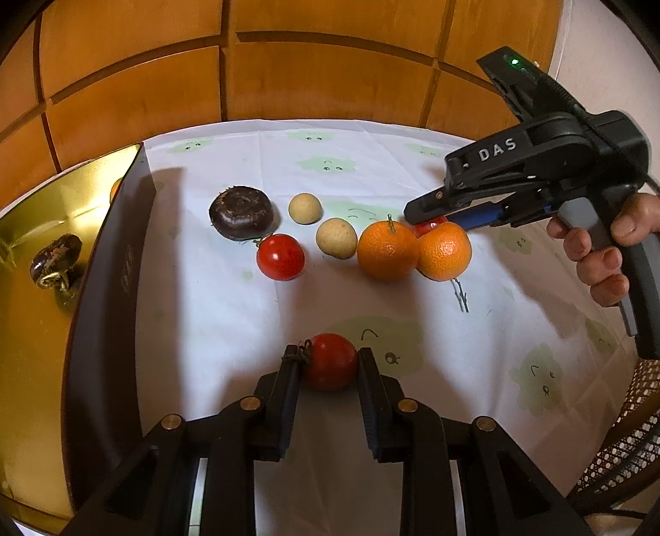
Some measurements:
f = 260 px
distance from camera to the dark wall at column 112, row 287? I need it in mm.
94 millimeters.
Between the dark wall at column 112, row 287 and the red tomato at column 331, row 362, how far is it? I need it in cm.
11.2 centimeters.
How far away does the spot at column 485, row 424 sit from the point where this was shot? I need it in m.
0.058 meters.
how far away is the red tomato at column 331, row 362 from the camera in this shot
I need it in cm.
10.6 centimeters.
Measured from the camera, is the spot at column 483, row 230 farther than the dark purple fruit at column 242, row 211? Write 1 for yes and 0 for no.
1
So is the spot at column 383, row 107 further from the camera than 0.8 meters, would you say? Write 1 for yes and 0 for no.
0
